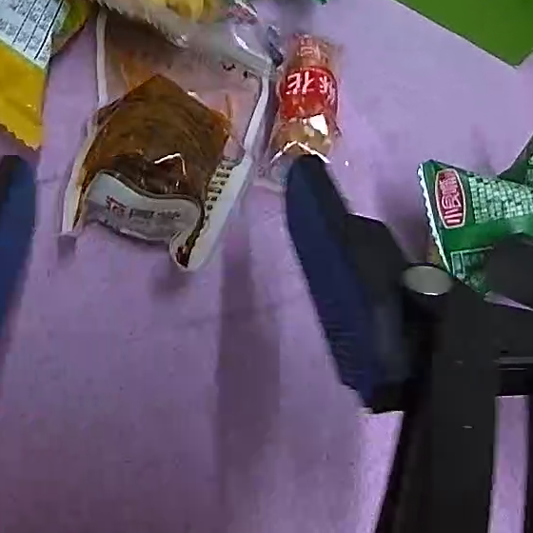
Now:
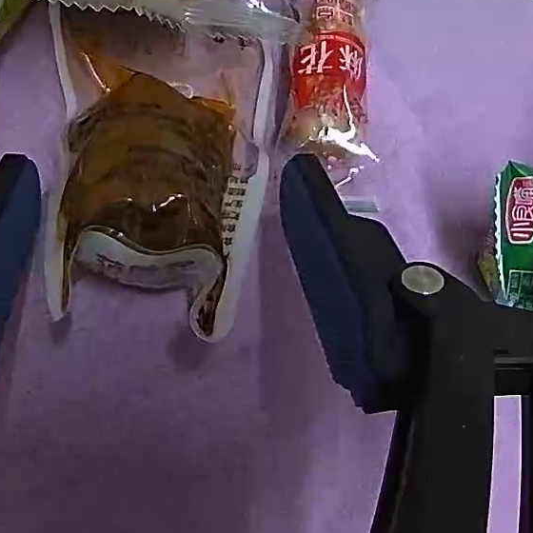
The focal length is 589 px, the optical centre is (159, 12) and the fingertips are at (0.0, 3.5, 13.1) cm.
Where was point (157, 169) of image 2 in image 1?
[163, 138]
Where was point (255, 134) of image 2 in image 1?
[246, 141]
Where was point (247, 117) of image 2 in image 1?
[242, 128]
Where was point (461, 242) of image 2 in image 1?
[418, 237]
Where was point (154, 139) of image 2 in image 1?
[165, 116]
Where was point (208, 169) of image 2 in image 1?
[202, 151]
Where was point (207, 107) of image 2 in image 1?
[210, 113]
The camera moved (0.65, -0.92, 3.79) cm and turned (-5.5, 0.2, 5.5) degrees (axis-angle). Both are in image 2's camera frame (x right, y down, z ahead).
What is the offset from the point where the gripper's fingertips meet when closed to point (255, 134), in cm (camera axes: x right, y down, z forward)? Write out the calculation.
Match in image 1: (246, 141)
Lens distortion: small
With the camera's turn undone = (246, 141) rotated by (5.5, -0.2, -5.5) degrees = (252, 74)
Disparity in y = 74 − 134 = -60 px
Pixels from centre = 74 − 12 = 62 px
Depth = (focal length × move down − pixels from centre × move ahead) / disparity = (589 × (-0.92) − 62 × 3.79) / (-60) = (-541.88 − 234.98) / (-60) = -776.86 / (-60) = 12.9 cm
Right of the camera = (x − centre x) × depth / focal length = (255 − 159) × 12.9 / 589 = 2.1 cm
Down from the camera = (y − centre y) × depth / focal length = (134 − 12) × 12.9 / 589 = 2.7 cm
From the fingertips = (right, down, depth) − fingertips = (2.1, 2.7, 12.9) − (0.0, 3.5, 13.1) = (2.1, -0.8, -0.2) cm
Between the fingers? maybe
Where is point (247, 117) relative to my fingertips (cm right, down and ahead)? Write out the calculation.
Match in image 1: (242, 128)
Lens distortion: small
With the camera's turn undone = (242, 128) rotated by (5.5, -0.2, -5.5) degrees = (247, 62)
Disparity in y = 62 − 117 = -55 px
Pixels from centre = 62 − 12 = 50 px
Depth = (focal length × move down − pixels from centre × move ahead) / disparity = (589 × (-0.92) − 50 × 3.79) / (-55) = (-541.88 − 189.5) / (-55) = -731.38 / (-55) = 13.3 cm
Right of the camera = (x − centre x) × depth / focal length = (247 − 159) × 13.3 / 589 = 2.0 cm
Down from the camera = (y − centre y) × depth / focal length = (117 − 12) × 13.3 / 589 = 2.4 cm
From the fingertips = (right, down, depth) − fingertips = (2.0, 2.4, 13.3) − (0.0, 3.5, 13.1) = (2.0, -1.1, 0.2) cm
Between the fingers? maybe
